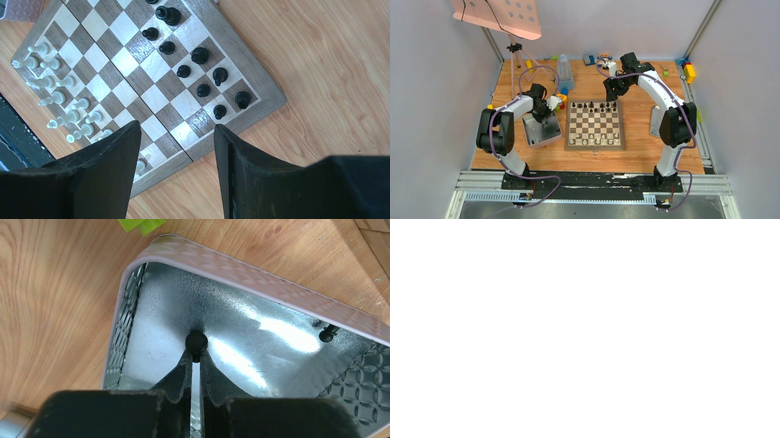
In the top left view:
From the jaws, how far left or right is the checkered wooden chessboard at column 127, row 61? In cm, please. 6.9 cm left.
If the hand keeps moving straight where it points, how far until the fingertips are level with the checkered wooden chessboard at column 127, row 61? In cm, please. 13.1 cm.
